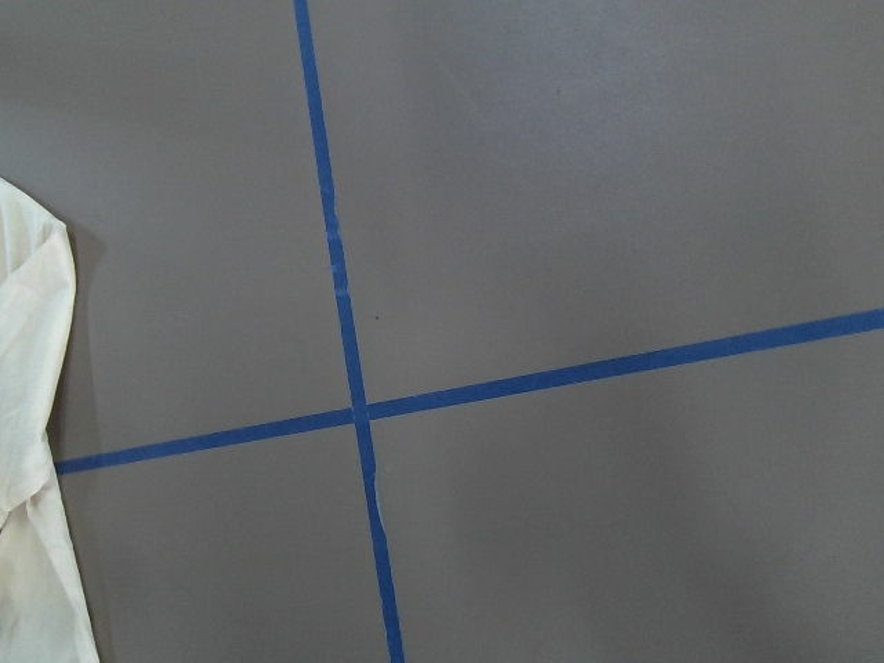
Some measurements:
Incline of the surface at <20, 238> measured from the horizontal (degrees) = 2
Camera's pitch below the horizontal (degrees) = 73
